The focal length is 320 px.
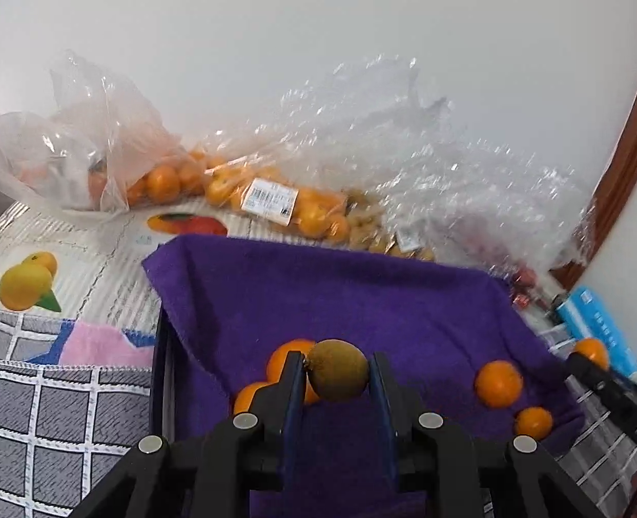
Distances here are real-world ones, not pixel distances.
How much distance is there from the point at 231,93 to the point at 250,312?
10.87 inches

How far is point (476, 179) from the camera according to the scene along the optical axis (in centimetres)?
31.7

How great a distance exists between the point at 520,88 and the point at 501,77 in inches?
1.66

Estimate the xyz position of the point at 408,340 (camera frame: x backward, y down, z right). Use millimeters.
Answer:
(-252, 68, 75)

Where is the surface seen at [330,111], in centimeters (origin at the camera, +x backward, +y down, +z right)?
(-31.6, -16.0, 1.1)

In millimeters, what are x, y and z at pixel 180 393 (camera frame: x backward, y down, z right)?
(-154, 74, -79)

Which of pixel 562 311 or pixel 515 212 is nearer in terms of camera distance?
pixel 515 212

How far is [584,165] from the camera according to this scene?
44.1 cm

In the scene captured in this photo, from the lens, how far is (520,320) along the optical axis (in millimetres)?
276

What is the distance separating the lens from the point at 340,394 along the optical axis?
0.113 meters

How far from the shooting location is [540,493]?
39mm

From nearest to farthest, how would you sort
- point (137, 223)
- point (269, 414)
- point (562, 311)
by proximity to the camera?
point (269, 414), point (137, 223), point (562, 311)

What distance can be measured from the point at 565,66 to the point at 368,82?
383 millimetres

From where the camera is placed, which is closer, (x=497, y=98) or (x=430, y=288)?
(x=430, y=288)

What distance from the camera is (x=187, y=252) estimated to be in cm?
21.7

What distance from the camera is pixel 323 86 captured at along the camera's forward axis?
0.969 feet

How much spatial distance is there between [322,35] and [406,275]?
0.300 m

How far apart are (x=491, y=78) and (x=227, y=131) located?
370 mm

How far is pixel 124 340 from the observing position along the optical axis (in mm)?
176

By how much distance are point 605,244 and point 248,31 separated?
766mm

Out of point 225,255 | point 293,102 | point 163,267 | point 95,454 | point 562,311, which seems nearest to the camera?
point 95,454

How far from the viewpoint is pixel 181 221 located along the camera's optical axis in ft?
0.974

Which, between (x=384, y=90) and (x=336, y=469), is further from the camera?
(x=384, y=90)
